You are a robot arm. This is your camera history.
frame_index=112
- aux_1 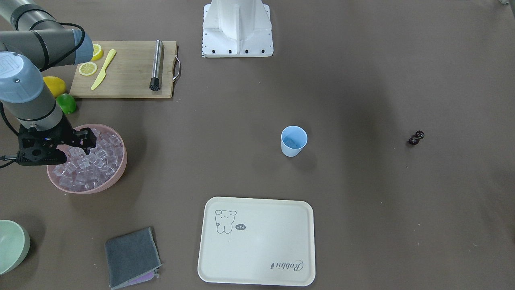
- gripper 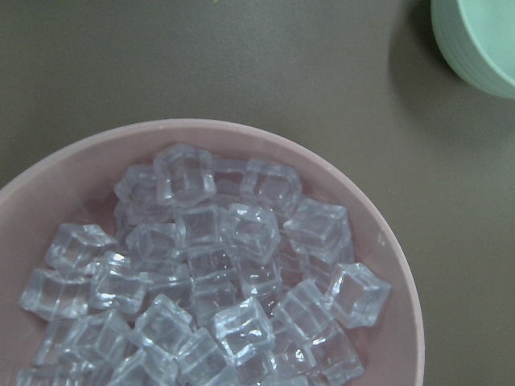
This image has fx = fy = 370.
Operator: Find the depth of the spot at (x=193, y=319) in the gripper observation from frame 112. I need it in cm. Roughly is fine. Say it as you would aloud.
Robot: nineteen centimetres
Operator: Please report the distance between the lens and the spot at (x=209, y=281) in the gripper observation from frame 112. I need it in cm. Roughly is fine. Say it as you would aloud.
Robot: nineteen centimetres
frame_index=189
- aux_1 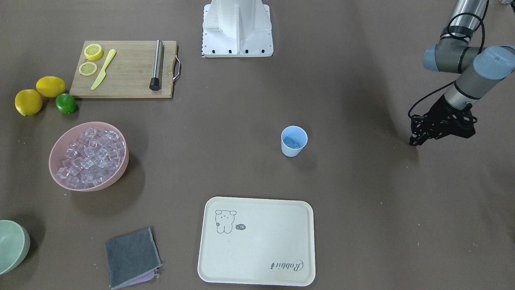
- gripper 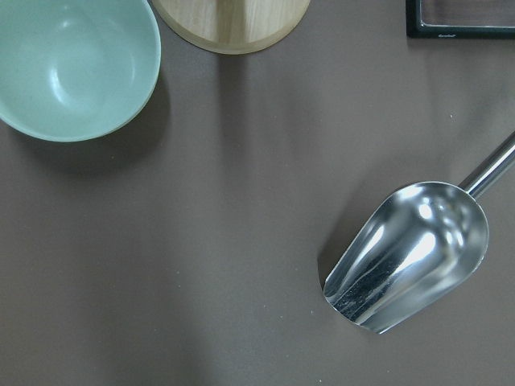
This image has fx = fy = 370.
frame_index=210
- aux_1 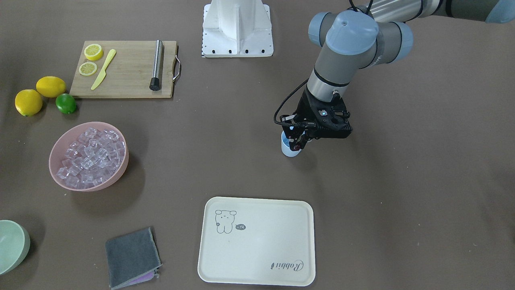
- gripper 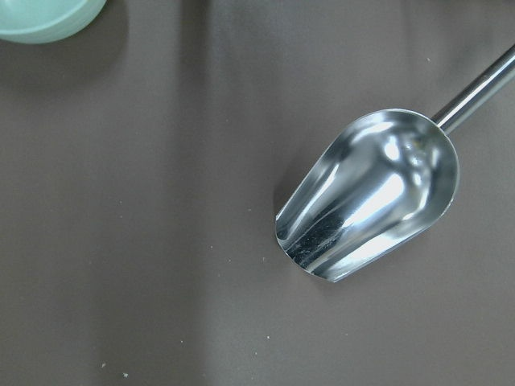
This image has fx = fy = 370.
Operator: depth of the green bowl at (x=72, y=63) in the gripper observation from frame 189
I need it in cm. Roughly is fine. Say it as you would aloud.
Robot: thirty-one centimetres
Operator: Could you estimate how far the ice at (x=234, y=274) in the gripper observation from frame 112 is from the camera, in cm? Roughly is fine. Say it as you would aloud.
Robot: twenty centimetres
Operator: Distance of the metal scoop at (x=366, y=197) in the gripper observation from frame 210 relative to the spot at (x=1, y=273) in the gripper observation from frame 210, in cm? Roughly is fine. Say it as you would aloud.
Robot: thirty centimetres
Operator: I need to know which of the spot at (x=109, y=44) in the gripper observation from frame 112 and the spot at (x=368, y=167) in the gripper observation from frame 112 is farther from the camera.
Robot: the spot at (x=368, y=167) in the gripper observation from frame 112
